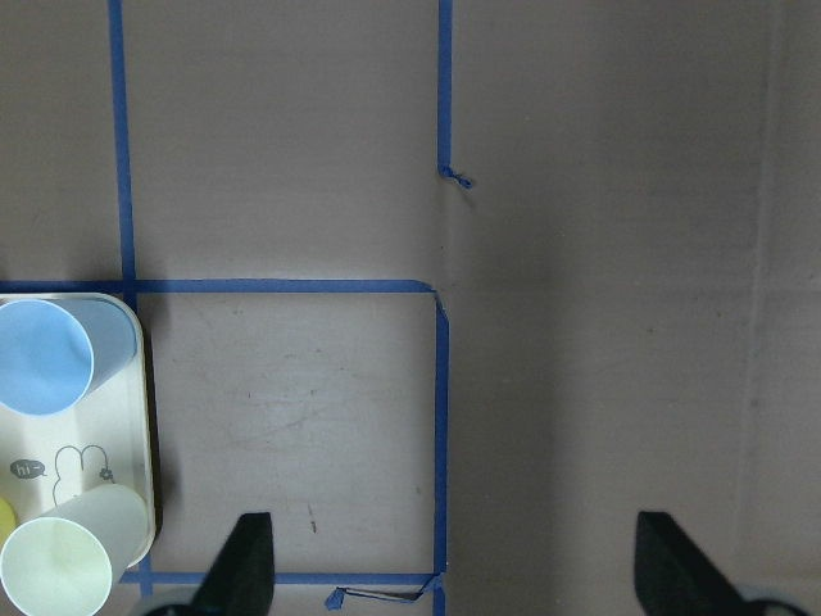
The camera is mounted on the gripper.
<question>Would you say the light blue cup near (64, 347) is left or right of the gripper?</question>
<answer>left</answer>
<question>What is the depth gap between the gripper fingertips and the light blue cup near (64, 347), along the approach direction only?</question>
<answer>12 in</answer>
